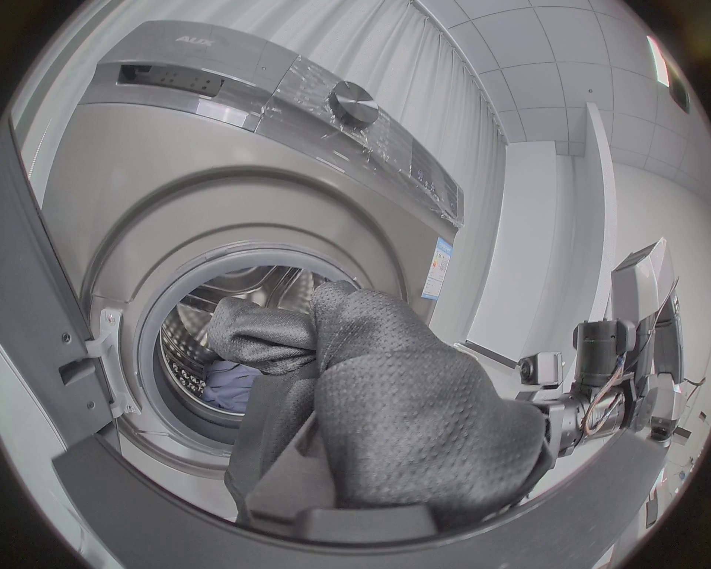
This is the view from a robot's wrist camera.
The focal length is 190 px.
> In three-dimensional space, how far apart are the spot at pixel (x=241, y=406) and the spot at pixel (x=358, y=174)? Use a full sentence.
Going straight from the spot at pixel (x=241, y=406) to the spot at pixel (x=358, y=174) covers 42.4 centimetres.
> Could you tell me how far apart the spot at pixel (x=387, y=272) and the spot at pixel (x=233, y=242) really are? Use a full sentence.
Between the spot at pixel (x=387, y=272) and the spot at pixel (x=233, y=242), the distance is 20.2 centimetres.
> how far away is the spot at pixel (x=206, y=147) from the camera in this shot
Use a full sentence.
The distance between the lens and the spot at pixel (x=206, y=147) is 11.3 centimetres.
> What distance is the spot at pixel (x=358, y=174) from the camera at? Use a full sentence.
The camera depth at the spot at pixel (x=358, y=174) is 19.9 centimetres.
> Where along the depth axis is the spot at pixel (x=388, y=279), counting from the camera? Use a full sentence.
Measured from the camera, the spot at pixel (x=388, y=279) is 28.5 centimetres away.
